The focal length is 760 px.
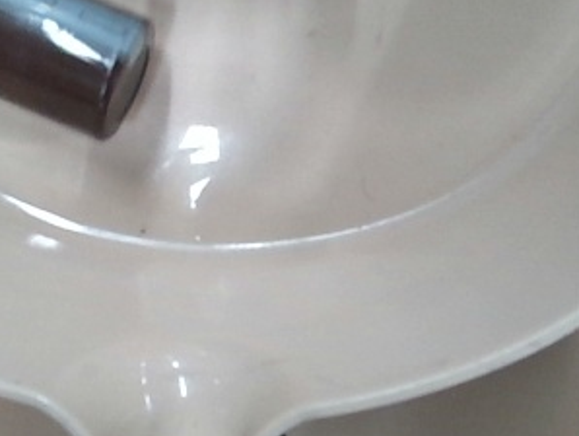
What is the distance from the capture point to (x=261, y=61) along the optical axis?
0.190 metres

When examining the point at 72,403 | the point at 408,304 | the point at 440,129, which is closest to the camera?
the point at 72,403

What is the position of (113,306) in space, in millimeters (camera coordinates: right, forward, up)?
(-41, 172, -20)

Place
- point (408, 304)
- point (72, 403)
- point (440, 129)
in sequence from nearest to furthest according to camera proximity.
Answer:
point (72, 403) → point (408, 304) → point (440, 129)

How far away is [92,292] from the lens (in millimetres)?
174

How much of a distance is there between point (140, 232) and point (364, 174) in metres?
0.059

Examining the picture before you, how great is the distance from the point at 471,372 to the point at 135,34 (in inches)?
4.24

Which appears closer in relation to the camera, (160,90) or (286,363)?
(286,363)

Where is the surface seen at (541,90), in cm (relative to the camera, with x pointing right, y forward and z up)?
(5.9, 18.5, 3.0)

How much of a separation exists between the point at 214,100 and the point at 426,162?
0.182 ft

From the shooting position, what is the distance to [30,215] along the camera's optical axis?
18.9 centimetres

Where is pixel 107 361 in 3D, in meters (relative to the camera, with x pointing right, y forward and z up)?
(-0.038, 0.155, -0.030)

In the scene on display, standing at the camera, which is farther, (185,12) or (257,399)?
(185,12)

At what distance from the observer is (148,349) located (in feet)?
0.528

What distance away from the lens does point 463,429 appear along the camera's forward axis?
0.316m

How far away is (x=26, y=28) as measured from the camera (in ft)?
0.575

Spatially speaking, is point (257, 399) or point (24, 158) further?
point (24, 158)

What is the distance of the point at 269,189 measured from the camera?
0.194m

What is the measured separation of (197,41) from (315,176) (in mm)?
45

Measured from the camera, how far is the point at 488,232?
0.178 m

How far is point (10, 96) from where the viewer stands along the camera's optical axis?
182mm

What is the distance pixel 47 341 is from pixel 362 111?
0.308 feet

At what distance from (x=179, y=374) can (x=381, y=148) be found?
0.251 ft
